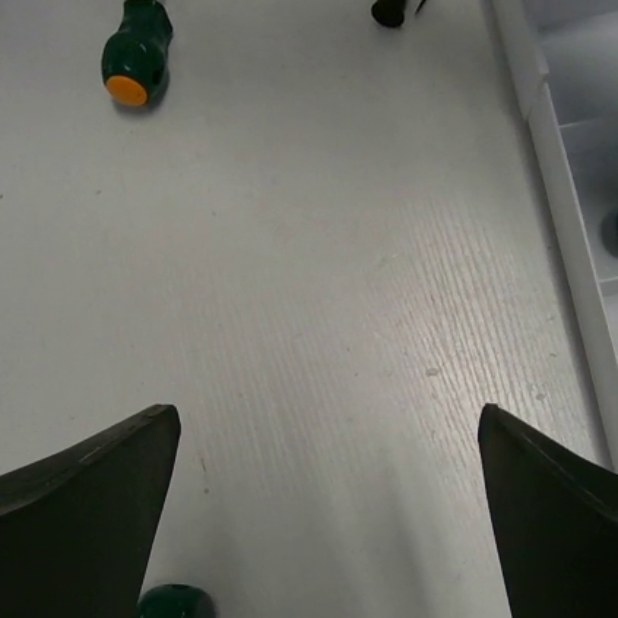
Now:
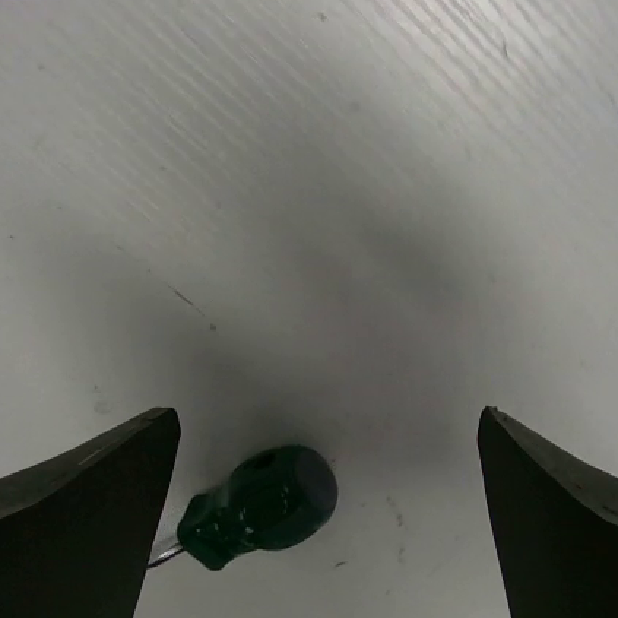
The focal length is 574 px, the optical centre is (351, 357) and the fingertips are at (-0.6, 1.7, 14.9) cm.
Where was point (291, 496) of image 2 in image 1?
out of view
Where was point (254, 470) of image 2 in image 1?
[173, 588]
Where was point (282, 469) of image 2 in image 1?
[190, 595]
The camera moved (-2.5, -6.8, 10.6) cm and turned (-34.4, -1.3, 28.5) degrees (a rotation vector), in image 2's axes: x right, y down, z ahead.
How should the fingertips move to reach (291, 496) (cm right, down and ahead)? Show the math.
In image 1: out of view, so can't triangulate
Depth by eye ~ 18.6 cm
Right of the camera = (x - centre x) * depth / focal length = (291 - 351) * 18.6 / 574 = -1.9 cm
Down from the camera = (y - centre y) * depth / focal length = (496 - 357) * 18.6 / 574 = 4.5 cm
From the fingertips = (right, down, depth) - fingertips = (-1.9, 4.5, 18.6) - (-0.6, 1.7, 14.9) = (-1.3, 2.8, 3.7) cm
Between the fingers? no
